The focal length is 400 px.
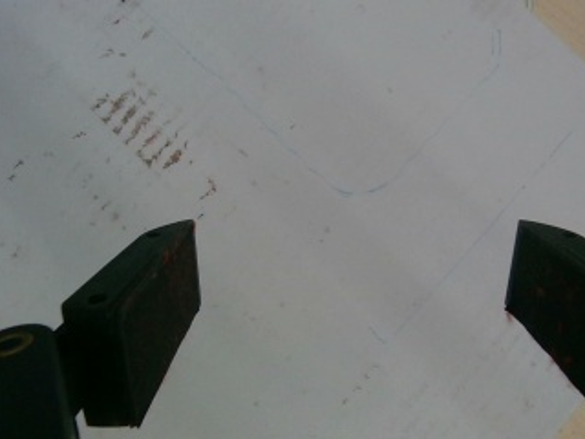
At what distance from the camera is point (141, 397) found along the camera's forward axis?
0.074 metres

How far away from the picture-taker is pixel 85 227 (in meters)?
0.274

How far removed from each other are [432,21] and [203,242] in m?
0.233

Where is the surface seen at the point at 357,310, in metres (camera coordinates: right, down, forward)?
(0.044, 0.061, 0.266)

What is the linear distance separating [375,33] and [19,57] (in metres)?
0.254

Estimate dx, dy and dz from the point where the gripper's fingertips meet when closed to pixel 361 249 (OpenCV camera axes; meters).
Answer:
(0.032, 0.014, 0.159)

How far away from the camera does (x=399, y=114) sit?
28.2 cm

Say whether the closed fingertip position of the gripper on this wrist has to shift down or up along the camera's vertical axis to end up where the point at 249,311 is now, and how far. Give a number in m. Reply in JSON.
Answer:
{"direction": "down", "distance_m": 0.055}

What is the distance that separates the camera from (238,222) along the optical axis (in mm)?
274

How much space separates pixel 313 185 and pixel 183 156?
0.302ft

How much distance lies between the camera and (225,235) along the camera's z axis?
0.273m

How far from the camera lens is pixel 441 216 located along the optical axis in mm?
273

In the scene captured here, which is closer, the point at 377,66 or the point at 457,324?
the point at 457,324

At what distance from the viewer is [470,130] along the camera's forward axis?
0.280 m

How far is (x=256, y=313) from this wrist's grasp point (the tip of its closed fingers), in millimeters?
170

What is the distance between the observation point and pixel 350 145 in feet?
0.917

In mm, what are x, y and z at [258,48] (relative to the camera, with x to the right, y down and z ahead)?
(-24, -124, 288)

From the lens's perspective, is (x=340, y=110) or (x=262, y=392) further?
(x=340, y=110)

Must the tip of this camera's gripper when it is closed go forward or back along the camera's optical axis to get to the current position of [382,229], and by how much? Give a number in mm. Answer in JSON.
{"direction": "forward", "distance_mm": 161}

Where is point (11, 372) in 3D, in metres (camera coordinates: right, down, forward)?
(-0.040, 0.022, 0.059)

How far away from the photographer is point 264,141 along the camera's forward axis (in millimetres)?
280

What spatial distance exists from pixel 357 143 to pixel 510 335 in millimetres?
170

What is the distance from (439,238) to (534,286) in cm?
19.2

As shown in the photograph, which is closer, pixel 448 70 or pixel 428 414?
pixel 428 414

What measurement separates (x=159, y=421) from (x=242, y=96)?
0.736 feet
